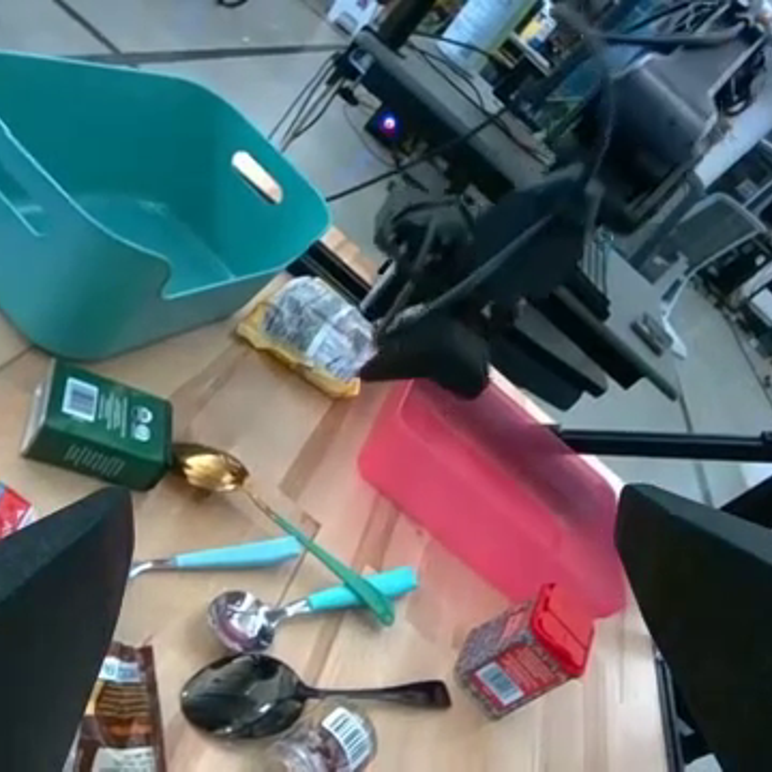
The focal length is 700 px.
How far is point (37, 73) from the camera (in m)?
0.47
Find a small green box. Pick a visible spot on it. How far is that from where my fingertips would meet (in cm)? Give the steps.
Where the fingertips would meet: at (379, 514), depth: about 11.0 cm
Small green box: at (97, 432), depth: about 40.2 cm
Ahead = object depth - fingertip depth = 40.2 - 11.0 = 29.2 cm
Right of the fingertips: about -13.6 cm
Down from the fingertips: about 0.4 cm
Total distance = sqrt(ahead^2 + right^2 + down^2) = sqrt(29.2^2 + (-13.6)^2 + 0.4^2) = 32.2 cm
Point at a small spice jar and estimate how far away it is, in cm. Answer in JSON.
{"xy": [331, 740], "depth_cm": 35.3}
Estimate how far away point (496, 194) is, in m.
1.12
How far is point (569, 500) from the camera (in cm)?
71.5
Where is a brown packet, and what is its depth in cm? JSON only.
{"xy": [125, 698], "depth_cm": 31.4}
